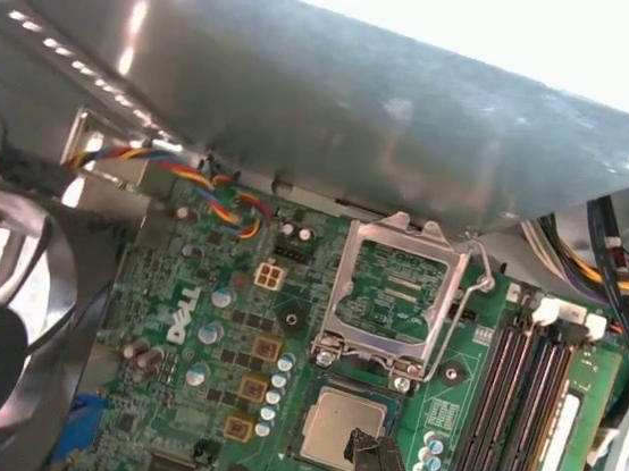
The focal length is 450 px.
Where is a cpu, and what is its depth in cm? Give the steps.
Position in the image: (337, 431)
Opposite edges: (330, 466), (354, 395)
Span in the image = sqrt((354 - 330)**2 + (466 - 395)**2) = 75 px
Actual span ~ 3.3 cm
Distance = focal length * actual span / span in the image = 450 * 3.3 / 75 = 19.8 cm
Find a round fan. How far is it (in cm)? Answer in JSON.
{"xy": [27, 341], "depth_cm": 11.9}
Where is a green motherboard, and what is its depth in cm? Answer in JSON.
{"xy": [181, 375], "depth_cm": 20.0}
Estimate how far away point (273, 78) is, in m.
0.092
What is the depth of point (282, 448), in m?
0.200
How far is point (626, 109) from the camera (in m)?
0.061
